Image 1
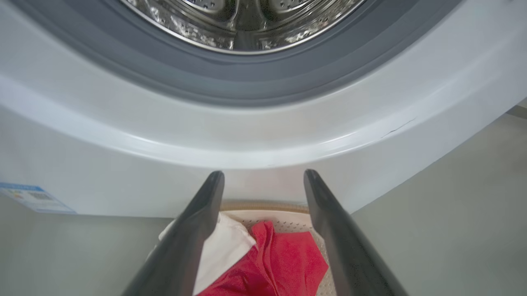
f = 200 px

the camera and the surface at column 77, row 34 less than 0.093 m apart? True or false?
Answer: false
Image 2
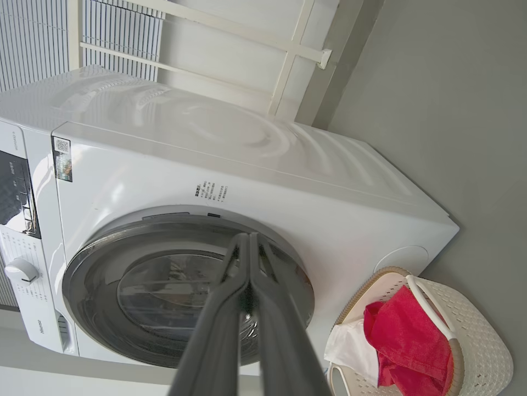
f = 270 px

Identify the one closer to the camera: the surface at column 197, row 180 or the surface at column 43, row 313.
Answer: surface at column 197, row 180
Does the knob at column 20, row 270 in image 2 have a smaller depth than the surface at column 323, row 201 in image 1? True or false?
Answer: false
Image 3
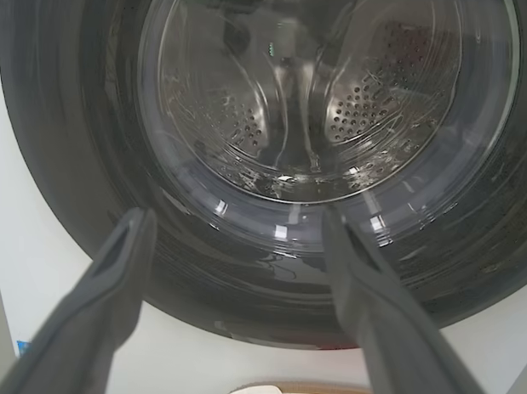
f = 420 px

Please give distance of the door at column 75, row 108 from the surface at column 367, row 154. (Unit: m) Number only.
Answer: 0.266
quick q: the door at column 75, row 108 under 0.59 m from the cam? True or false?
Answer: true
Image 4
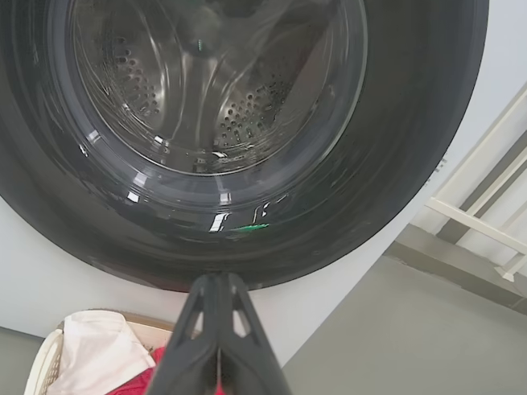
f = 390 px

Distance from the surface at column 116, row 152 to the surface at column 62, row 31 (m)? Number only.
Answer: 0.135
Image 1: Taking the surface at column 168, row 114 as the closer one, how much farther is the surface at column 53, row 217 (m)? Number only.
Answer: 0.135
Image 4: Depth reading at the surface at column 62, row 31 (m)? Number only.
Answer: 0.390
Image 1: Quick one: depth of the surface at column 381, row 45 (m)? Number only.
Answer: 0.164
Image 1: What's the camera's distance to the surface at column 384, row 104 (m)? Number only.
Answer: 0.207
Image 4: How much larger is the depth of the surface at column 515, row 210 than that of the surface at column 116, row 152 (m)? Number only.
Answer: 1.412
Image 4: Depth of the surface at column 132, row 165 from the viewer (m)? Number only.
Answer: 0.472
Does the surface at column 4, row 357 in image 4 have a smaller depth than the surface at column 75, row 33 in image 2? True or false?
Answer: true
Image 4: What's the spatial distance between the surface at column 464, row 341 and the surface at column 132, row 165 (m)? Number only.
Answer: 1.299
